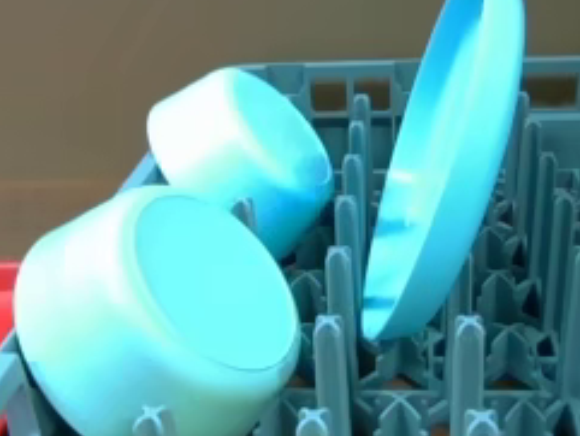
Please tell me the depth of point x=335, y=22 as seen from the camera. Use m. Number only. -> 0.58
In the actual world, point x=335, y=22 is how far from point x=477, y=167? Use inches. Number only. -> 13
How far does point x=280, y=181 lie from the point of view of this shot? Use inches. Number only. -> 17
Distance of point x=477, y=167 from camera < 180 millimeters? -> no
